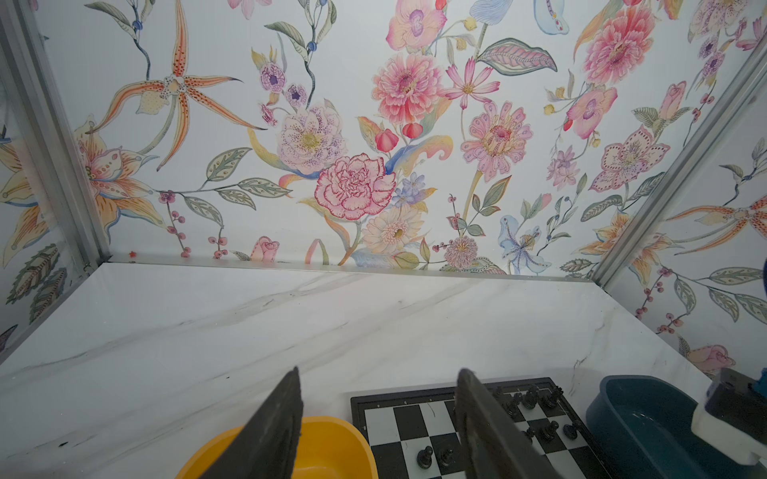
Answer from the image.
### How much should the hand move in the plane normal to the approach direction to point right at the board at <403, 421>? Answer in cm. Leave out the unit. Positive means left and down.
[-3.1, 24.6]

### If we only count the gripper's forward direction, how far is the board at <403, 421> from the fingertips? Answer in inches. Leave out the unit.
5.2

